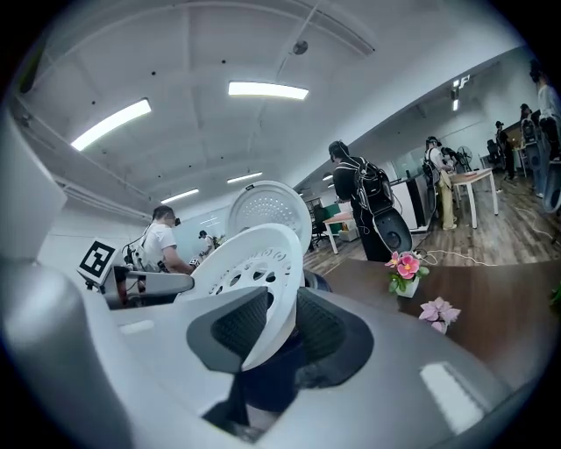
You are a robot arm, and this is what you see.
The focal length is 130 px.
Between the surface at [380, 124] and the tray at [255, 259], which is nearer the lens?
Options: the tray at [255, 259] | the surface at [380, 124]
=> the tray at [255, 259]
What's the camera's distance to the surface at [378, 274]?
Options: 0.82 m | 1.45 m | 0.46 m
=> 0.46 m
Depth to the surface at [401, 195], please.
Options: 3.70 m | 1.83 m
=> 1.83 m
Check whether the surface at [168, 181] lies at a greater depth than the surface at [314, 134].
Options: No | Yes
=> Yes
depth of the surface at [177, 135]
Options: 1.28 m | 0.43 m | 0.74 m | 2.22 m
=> 2.22 m
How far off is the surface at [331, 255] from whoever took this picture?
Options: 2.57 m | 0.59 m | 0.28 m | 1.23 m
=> 2.57 m
